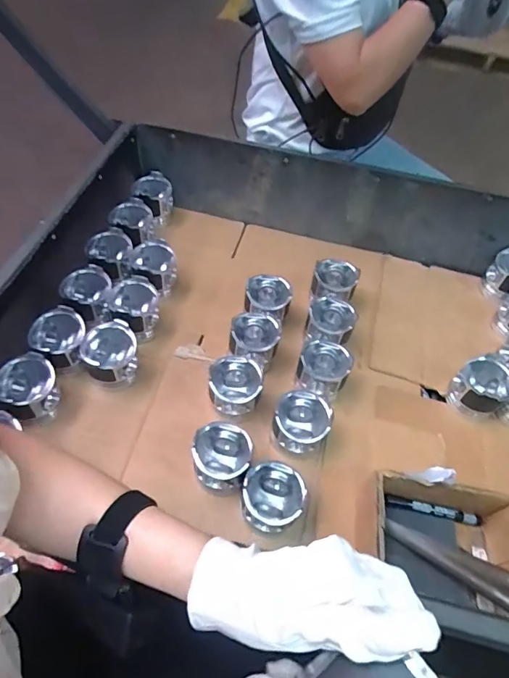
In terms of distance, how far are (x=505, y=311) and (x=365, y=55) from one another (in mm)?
505

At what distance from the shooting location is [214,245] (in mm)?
960

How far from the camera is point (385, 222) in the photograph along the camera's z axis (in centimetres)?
93.5

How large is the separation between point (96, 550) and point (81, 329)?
0.453 meters

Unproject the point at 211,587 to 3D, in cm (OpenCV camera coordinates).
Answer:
(-2.7, 15.5, 28.0)

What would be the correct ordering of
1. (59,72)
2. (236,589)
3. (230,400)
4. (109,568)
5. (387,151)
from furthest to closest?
(387,151)
(59,72)
(230,400)
(109,568)
(236,589)

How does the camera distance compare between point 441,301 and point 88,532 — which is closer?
point 88,532

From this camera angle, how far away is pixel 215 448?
2.150ft

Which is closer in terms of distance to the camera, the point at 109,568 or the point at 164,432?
the point at 109,568

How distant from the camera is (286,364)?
2.631 feet

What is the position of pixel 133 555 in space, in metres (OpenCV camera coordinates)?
(-0.083, 0.148, 0.308)

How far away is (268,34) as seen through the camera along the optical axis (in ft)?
2.451

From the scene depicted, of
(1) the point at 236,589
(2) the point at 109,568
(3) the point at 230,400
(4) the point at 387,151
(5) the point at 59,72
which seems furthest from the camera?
(4) the point at 387,151

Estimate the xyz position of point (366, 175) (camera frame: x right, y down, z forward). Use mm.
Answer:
(216, -316, 868)

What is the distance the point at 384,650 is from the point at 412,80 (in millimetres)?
2083

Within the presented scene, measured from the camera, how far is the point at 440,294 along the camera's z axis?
945 mm

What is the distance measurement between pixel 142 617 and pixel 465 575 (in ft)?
1.269

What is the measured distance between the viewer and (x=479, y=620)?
42.3cm

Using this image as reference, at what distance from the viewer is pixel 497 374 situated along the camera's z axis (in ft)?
2.417

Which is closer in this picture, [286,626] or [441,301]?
[286,626]

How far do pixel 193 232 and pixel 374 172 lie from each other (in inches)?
15.43

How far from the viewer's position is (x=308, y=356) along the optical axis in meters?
0.748

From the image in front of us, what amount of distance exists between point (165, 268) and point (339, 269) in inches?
12.80
